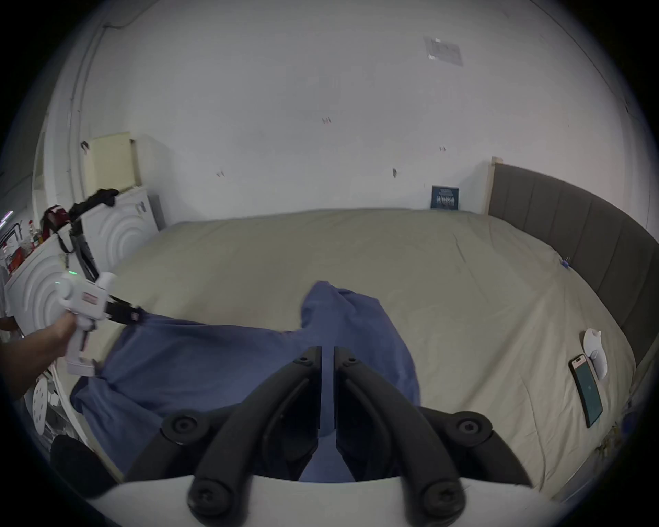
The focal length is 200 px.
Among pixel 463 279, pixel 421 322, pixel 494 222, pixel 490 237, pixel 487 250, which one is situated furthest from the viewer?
pixel 494 222

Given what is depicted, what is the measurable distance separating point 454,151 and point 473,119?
253 mm

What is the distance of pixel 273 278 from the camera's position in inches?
17.61

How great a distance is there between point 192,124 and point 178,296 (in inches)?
42.74

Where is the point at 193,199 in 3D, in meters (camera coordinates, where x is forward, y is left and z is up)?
(1.019, 0.882, 0.418)

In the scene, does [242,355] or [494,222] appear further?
[494,222]

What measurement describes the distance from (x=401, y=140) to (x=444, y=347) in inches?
37.53

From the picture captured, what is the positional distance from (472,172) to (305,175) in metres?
0.94

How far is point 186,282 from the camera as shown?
44.6 cm

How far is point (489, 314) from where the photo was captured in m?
0.29

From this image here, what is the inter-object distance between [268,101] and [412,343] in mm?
1154

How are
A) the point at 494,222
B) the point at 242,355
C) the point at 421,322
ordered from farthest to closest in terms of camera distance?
the point at 494,222 → the point at 421,322 → the point at 242,355

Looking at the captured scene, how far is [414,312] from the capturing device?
0.33 metres

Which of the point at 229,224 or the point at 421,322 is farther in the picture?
the point at 229,224

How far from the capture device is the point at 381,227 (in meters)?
0.69

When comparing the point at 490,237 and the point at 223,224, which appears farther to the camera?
the point at 223,224

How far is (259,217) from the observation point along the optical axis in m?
0.92

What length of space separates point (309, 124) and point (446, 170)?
75.4 cm

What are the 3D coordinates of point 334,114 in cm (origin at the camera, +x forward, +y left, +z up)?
(77.2, -2.1, 73.1)

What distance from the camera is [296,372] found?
7.6 cm

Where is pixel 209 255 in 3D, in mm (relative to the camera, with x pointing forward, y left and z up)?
(577, 406, 29)

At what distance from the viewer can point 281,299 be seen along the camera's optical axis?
0.38 metres

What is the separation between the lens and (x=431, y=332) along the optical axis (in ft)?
0.93
